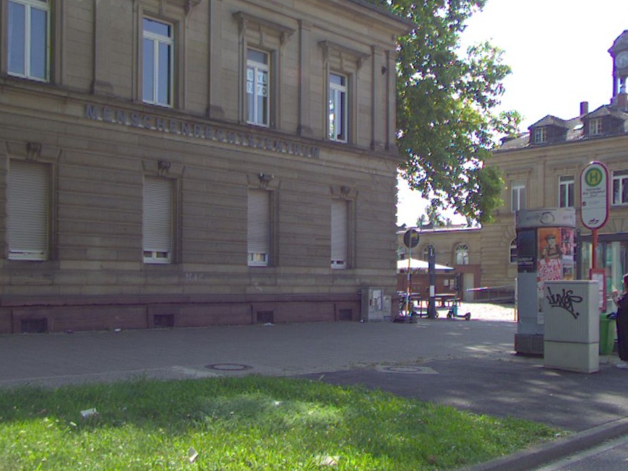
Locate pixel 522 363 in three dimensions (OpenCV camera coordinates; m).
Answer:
(3.52, 2.11, 12.68)

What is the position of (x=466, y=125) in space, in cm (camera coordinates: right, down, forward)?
(701, -492, 3488)

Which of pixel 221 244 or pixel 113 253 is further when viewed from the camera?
pixel 221 244

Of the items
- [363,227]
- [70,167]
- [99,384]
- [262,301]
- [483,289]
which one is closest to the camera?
[99,384]

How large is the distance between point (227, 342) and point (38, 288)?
14.7ft

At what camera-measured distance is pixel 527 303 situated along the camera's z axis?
14.5m

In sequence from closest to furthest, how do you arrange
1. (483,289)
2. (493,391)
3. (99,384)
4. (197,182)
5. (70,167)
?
1. (99,384)
2. (493,391)
3. (70,167)
4. (197,182)
5. (483,289)

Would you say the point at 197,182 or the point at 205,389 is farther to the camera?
the point at 197,182

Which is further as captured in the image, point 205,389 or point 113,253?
point 113,253

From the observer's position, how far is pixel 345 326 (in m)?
19.2

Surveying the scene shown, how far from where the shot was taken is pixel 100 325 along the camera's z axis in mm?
16021

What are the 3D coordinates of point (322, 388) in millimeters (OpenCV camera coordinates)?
(90, 1663, 8095)

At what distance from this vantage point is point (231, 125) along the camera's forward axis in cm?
1925

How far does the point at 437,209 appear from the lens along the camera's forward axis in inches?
1328

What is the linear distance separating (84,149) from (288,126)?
6.93 meters

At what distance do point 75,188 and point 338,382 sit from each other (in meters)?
9.16

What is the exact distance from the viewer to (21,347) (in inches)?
471

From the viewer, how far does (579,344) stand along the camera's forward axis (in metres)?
12.2

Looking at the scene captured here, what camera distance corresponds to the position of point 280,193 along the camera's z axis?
2064cm

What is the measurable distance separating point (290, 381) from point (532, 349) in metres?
6.99

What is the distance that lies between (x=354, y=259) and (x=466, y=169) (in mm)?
12752

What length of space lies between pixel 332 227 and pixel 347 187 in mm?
1268

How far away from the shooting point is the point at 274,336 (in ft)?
52.0
